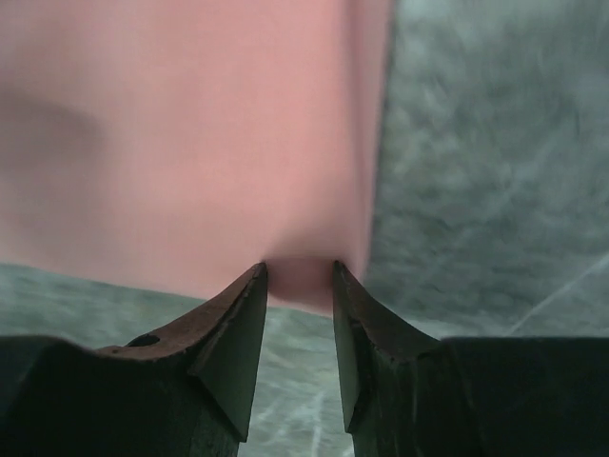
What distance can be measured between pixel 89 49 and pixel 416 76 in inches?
4.70

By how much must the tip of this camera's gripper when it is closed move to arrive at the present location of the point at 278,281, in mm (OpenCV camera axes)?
(-10, 6, 15)

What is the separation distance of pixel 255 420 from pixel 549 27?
0.755 ft

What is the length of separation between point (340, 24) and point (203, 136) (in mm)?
64

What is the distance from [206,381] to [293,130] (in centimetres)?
8.9

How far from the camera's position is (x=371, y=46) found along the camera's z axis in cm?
11.6

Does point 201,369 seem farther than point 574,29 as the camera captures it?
No

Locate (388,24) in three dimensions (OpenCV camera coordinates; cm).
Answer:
(2.4, -6.2, 11.5)

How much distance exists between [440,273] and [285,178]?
7.0 cm

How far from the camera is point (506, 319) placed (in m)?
0.146

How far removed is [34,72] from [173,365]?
6.06 inches

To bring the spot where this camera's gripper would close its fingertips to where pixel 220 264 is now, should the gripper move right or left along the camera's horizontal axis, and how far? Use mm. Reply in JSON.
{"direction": "left", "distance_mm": 36}

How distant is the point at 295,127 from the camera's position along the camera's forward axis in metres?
0.130

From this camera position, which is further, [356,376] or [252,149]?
[252,149]

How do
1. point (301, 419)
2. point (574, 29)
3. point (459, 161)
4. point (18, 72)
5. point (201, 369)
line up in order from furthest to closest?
point (301, 419) > point (18, 72) > point (459, 161) > point (574, 29) > point (201, 369)

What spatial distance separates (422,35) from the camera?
113 mm

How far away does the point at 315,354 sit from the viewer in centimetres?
18.3

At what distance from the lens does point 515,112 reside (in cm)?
11.5

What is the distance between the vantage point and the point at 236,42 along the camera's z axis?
0.123 m

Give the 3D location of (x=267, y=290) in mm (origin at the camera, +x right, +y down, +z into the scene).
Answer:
(-20, 29, 169)

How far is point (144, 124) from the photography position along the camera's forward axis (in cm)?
14.7

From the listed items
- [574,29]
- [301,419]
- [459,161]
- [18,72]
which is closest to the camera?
[574,29]

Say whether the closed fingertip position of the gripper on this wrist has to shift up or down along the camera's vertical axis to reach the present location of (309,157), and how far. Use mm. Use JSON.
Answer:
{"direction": "up", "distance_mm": 43}

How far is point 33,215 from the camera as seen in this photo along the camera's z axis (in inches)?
7.21

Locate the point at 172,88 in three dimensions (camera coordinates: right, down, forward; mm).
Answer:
(-51, -51, 137)

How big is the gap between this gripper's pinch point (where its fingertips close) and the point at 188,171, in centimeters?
6.0

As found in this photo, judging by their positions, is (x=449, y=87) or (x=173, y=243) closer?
(x=449, y=87)
